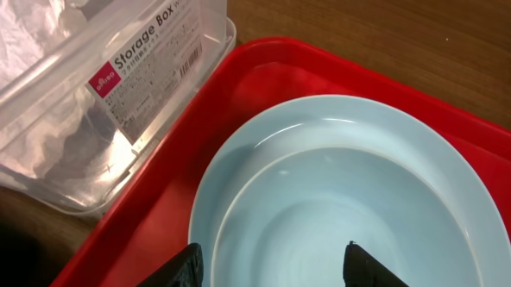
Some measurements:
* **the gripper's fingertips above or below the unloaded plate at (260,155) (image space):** below
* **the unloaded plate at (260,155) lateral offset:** left: 0.9 cm
